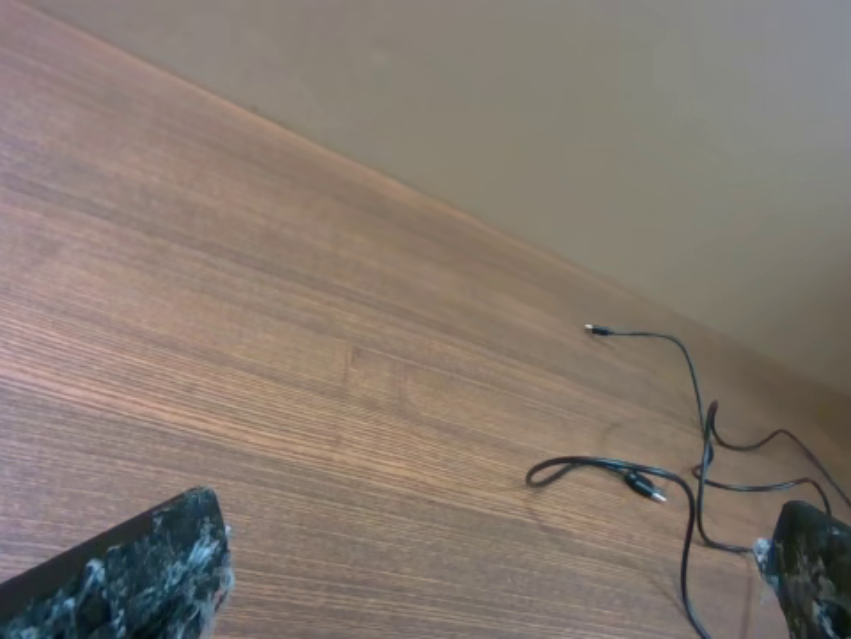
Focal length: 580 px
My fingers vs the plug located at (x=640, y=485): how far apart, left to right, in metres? 0.099 to the right
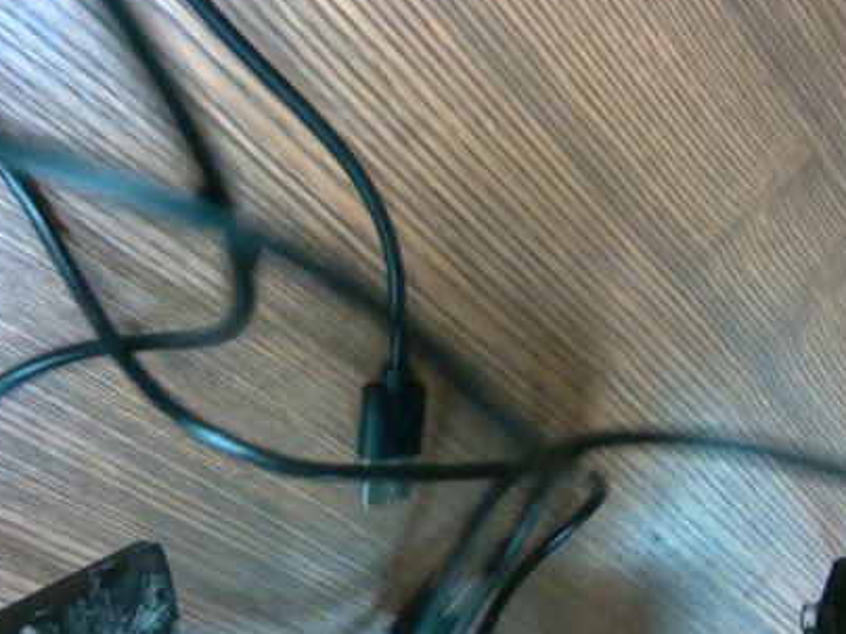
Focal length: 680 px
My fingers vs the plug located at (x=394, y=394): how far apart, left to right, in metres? 0.025 to the left
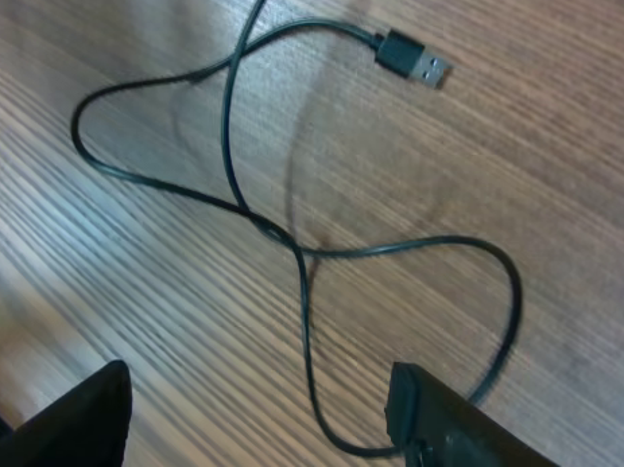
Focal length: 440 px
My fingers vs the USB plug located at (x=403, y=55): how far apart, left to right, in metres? 0.060 to the right
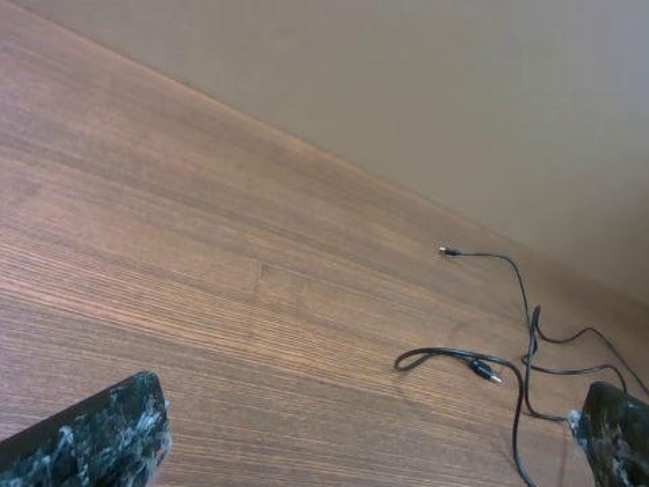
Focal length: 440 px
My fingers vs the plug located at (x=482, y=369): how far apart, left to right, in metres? 0.099 to the right
